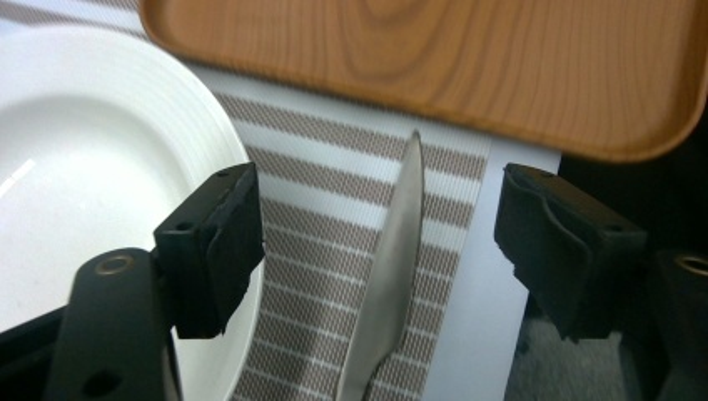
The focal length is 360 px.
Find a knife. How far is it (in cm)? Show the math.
Location: (384, 276)
Edge pixels: (372, 264), (412, 275)
Apparent size = √((412 - 372)² + (275 - 264)²) = 41 px
Physical size ≈ 1.8 cm
Depth = focal length × physical size / apparent size = 360 × 1.8 / 41 = 15.8 cm
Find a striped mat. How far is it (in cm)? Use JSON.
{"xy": [334, 208], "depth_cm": 17.1}
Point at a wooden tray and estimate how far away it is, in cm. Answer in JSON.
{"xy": [466, 57], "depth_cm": 17.6}
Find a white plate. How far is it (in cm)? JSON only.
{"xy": [82, 182], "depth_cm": 18.2}
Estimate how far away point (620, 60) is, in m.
0.168
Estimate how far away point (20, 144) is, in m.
0.181
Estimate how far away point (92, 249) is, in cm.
17.5
